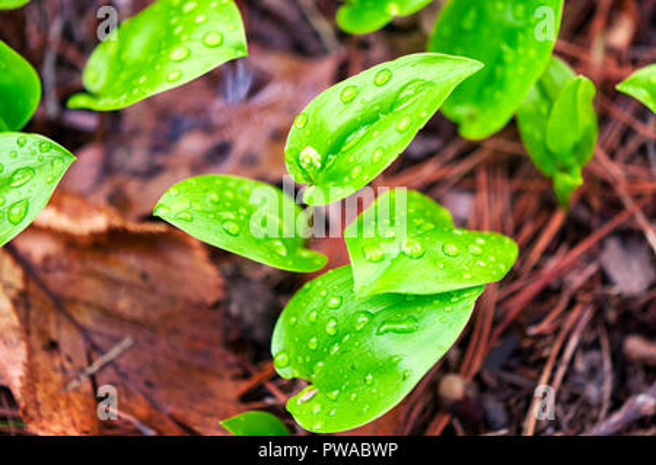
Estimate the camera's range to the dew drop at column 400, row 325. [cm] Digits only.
17.1

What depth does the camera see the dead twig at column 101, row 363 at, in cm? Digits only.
20.4

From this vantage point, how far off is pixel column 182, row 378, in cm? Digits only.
20.5

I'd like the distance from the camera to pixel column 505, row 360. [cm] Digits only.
21.0

